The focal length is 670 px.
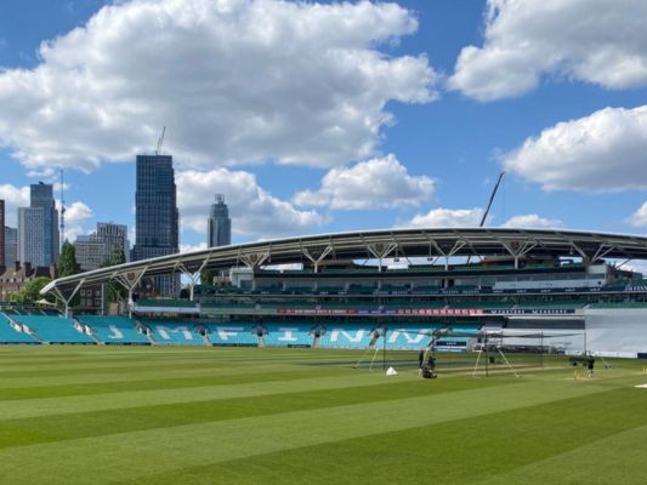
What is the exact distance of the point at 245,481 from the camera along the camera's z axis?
44.1 feet

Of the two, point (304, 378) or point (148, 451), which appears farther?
point (304, 378)

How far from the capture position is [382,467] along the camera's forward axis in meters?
14.9

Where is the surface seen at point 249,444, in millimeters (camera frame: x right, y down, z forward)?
(-1918, 5240, 17426)

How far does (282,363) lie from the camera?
53.7 meters

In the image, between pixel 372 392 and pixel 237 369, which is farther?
pixel 237 369

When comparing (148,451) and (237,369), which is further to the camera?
(237,369)

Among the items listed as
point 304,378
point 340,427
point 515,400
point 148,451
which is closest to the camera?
point 148,451

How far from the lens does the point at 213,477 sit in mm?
13732

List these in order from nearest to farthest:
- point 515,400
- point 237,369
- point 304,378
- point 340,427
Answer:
point 340,427, point 515,400, point 304,378, point 237,369

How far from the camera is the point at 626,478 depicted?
14442 mm

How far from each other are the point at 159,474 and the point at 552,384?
28.3 meters

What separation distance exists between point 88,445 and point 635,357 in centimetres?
7511

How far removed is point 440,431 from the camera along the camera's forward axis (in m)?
20.2

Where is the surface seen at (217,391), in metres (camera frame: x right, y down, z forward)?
(-4.79, 6.75, 30.50)

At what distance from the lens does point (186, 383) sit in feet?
112

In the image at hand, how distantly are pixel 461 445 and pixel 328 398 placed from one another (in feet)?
37.4

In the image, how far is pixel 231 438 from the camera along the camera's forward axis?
18256mm

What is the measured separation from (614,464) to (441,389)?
17630mm

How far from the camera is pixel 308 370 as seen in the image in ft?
150

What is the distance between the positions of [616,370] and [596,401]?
25.8 metres

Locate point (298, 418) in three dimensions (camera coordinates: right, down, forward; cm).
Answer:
(-84, 585, 2227)

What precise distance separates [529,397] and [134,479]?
2158cm
